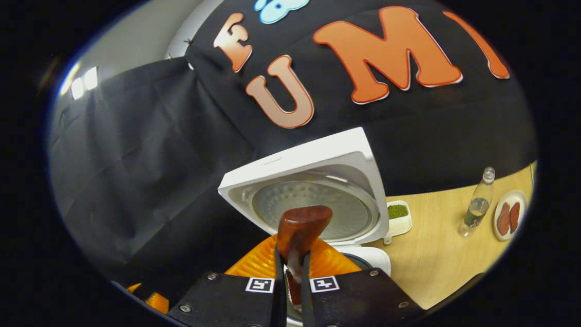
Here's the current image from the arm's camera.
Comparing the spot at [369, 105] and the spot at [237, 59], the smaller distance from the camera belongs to the spot at [369, 105].
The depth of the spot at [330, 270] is 0.08 m.
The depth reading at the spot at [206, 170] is 0.76 m.
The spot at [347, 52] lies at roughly 0.33 m from the camera.
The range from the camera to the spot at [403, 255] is 0.28 m.
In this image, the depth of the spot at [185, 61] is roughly 0.48 m.
